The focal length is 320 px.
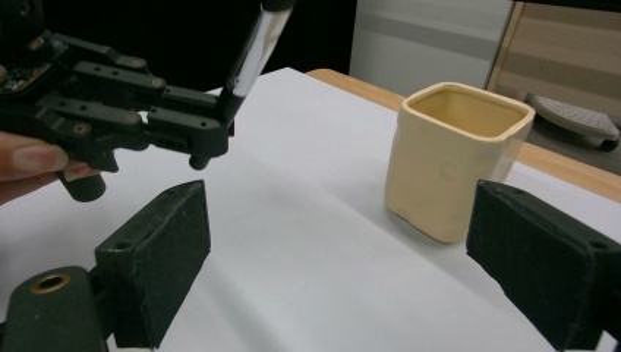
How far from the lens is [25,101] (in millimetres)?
154

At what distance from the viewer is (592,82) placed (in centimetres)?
110.4

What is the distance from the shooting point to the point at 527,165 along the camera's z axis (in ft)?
1.321

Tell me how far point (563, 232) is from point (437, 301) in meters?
0.192

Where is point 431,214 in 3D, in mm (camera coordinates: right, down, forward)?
(100, 32, 262)

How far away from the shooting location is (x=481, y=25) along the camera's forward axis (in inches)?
49.57

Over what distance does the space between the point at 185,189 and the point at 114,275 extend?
29mm

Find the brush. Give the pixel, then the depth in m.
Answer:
[252,59], 0.134 m

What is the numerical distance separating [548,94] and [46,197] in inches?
60.10

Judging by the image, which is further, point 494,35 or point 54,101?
point 494,35

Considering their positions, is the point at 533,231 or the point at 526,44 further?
the point at 526,44

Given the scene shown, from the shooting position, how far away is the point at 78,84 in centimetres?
18.0

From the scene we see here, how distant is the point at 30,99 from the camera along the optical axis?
0.156 m

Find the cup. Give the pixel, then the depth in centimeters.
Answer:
(454, 157), 22.4 centimeters

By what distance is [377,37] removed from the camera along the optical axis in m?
1.657

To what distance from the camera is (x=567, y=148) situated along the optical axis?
1.519 metres

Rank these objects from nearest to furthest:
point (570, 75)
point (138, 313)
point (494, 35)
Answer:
point (138, 313) → point (570, 75) → point (494, 35)

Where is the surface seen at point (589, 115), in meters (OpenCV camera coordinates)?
(1.362, -0.295, 1.537)

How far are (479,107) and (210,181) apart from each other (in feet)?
0.900
